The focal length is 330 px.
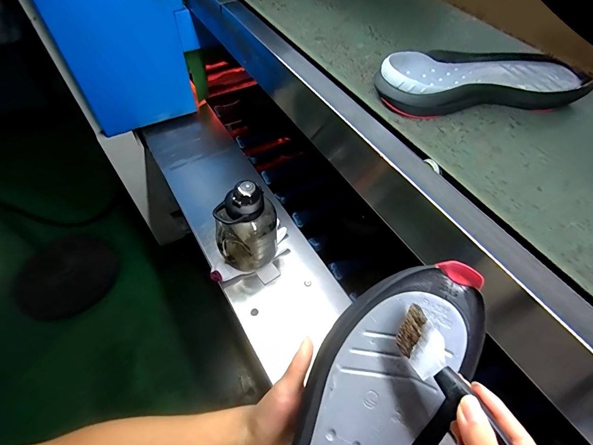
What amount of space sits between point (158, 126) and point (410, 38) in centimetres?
77.1

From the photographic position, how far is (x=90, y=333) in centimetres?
132.3

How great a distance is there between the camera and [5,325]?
120.7 centimetres

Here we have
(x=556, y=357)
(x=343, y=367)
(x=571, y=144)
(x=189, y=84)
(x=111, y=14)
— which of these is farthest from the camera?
(x=189, y=84)

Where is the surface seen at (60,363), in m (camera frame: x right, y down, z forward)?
(-0.887, 0.533, 1.257)

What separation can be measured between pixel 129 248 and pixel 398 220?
1.217m

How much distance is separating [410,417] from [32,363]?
1463mm

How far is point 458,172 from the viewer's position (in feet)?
1.304

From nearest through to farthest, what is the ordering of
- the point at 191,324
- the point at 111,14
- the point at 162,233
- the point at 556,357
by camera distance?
the point at 556,357, the point at 111,14, the point at 162,233, the point at 191,324

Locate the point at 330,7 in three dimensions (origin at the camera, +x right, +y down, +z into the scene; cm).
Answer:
(7.0, -43.9, 66.5)

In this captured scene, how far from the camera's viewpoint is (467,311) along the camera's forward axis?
290 mm

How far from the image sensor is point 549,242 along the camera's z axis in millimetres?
339

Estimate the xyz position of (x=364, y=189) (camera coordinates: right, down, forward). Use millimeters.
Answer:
(149, -72, 710)

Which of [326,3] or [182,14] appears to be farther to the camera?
[182,14]

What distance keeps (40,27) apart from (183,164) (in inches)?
16.56

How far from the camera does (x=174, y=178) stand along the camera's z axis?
924mm

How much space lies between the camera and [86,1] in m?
0.754

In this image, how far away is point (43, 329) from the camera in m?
1.257

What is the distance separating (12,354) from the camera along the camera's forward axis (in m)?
1.198

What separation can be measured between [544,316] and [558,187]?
0.354 metres

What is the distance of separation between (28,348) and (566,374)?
64.00 inches

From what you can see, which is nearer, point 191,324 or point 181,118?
point 181,118

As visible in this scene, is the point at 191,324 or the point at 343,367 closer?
the point at 343,367
